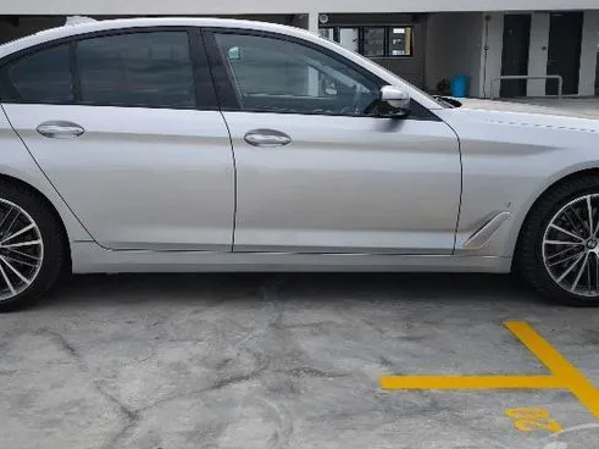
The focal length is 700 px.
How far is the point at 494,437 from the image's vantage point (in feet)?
8.84

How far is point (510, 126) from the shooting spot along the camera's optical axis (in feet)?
13.0

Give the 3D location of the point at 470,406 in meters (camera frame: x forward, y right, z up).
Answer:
(2.93, 0.69, -0.74)

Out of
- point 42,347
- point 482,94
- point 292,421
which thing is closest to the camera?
point 292,421

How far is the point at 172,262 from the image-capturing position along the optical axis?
390 centimetres

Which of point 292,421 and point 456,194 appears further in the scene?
point 456,194

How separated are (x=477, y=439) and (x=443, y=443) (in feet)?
0.45

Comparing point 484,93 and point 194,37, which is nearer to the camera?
point 194,37

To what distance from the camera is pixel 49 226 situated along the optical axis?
3768 mm

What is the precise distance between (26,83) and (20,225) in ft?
2.60

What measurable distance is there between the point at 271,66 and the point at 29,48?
54.0 inches

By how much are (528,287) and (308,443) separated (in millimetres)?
2396

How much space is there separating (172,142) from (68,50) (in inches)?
32.7

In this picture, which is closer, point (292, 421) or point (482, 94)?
point (292, 421)

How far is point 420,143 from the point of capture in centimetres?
384

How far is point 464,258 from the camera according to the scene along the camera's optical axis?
4.00 m

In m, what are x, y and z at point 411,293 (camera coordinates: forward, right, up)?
(4.38, 0.69, -0.42)

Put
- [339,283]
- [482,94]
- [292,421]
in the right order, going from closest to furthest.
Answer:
[292,421] < [339,283] < [482,94]

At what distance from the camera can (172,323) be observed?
3.78m

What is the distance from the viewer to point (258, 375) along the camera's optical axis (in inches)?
125

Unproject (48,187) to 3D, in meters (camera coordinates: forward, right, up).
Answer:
(3.69, -1.36, 0.20)

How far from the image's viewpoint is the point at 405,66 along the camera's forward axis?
34.3 m

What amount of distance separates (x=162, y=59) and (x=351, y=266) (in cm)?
159
